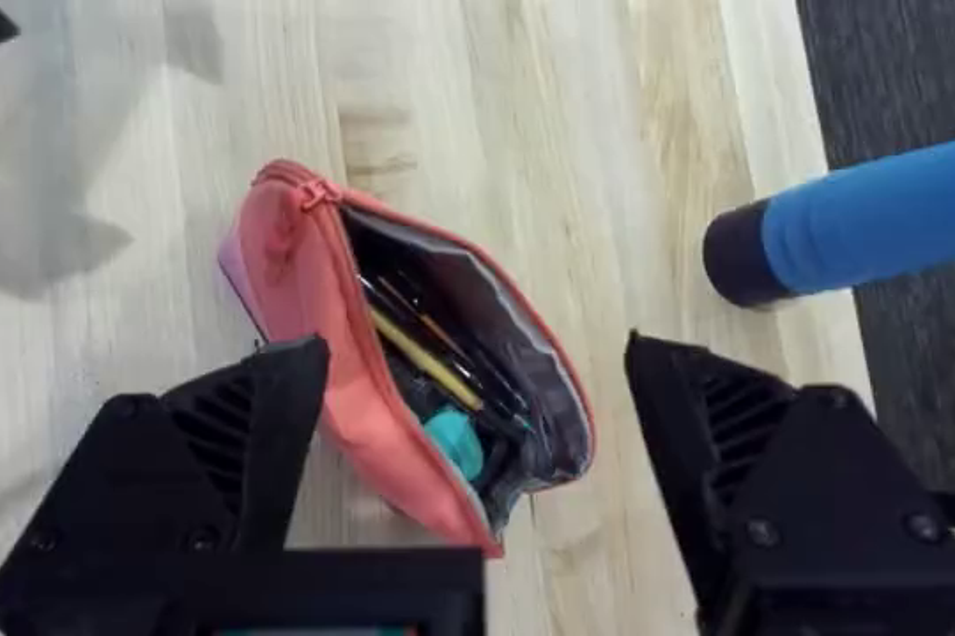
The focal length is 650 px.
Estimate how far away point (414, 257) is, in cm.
34.3
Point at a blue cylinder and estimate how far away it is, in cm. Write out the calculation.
Position in the image: (892, 219)
Endpoints: (860, 164), (889, 277)
Span in pixels = √((889 - 860)² + (277 - 164)²) = 117 px
Physical span ≈ 6.9 cm
Depth = focal length × physical span / span in pixels = 650 × 6.9 / 117 = 38.3 cm
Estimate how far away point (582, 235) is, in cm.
44.3
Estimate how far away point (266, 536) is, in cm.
15.0
